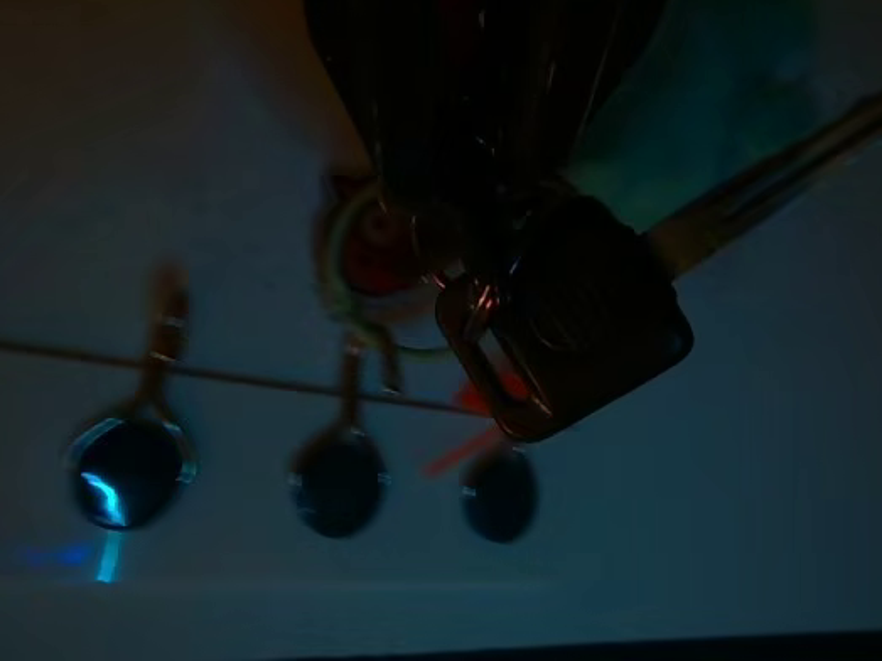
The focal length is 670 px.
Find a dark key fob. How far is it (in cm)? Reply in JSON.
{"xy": [582, 314], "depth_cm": 9.2}
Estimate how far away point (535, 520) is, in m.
0.182
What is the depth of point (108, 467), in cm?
13.0
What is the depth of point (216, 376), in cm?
14.0
